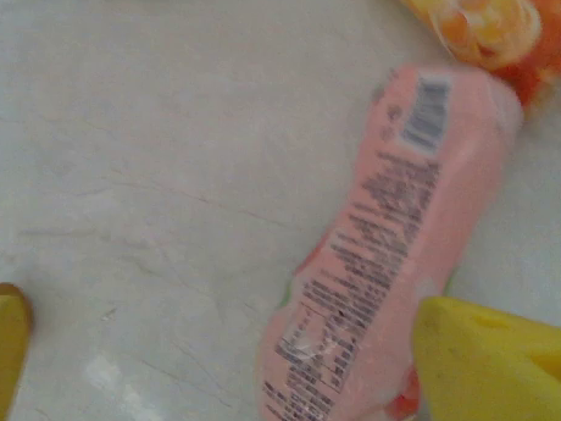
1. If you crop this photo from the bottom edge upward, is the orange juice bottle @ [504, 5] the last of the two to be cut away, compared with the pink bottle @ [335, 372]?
yes
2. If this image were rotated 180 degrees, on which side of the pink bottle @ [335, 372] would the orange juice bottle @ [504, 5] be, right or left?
left
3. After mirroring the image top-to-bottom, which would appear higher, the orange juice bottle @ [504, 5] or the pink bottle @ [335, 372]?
the pink bottle
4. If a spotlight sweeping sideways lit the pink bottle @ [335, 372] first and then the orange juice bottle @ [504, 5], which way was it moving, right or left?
right
